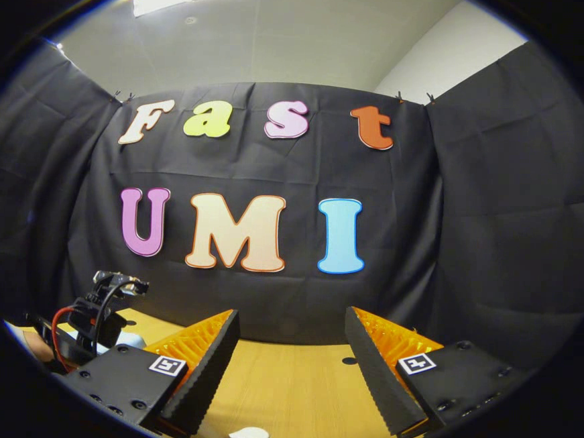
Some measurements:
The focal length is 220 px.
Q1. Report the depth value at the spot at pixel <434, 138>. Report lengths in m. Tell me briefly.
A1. The camera is separated from the spot at pixel <434, 138> by 0.87 m.

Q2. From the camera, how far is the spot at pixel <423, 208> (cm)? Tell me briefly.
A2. Seen from the camera, the spot at pixel <423, 208> lies at a depth of 82 cm.

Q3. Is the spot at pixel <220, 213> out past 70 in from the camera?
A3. nope

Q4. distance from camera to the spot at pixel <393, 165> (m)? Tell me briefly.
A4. The z-distance from the camera to the spot at pixel <393, 165> is 0.86 m.

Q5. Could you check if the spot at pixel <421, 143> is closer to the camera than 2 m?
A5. yep

